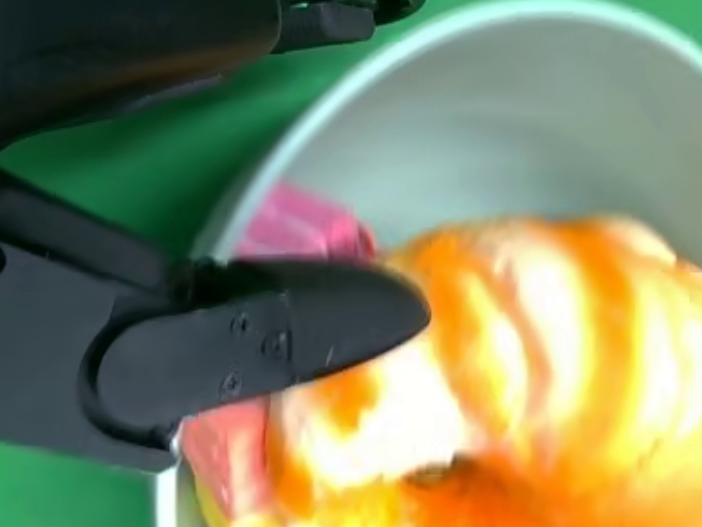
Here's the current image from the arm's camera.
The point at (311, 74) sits 0.24 meters from the camera.
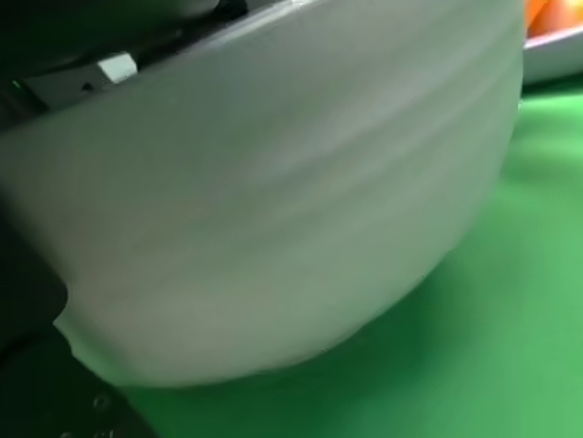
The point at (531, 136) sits 0.24 meters from the camera.
